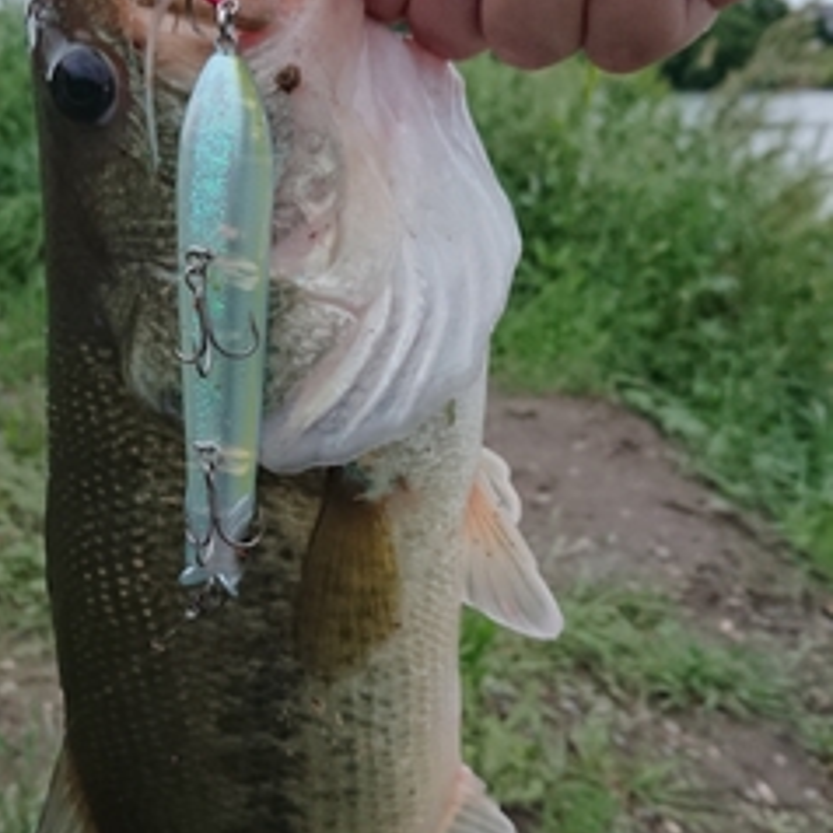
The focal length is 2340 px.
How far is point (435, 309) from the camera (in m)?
0.489
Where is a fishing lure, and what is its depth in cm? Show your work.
Position in the image: (225, 309)
Opposite edges: (197, 610), (225, 1)
Span in the image = √((225 − 197)² + (610 − 1)²) = 610 px
Real span ≈ 11.5 cm
Distance from the camera = focal length × real span ÷ span in the image = 2340 × 11.5 ÷ 610 = 44.1 cm
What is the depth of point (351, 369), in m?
0.483
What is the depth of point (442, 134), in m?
0.493
